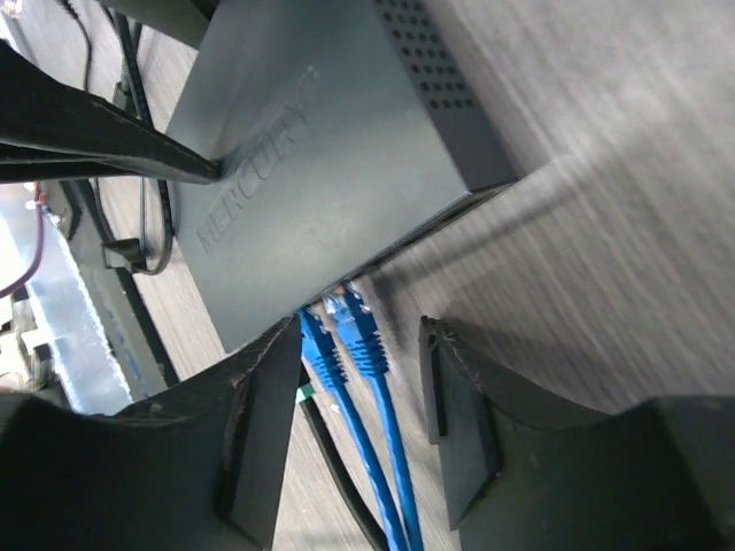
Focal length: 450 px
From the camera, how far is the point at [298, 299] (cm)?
16.0
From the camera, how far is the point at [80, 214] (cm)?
41.9
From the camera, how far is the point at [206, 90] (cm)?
16.5
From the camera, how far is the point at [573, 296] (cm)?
11.6
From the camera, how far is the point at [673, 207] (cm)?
9.5
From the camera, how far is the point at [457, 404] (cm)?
9.5
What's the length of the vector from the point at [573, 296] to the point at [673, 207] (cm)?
3.1
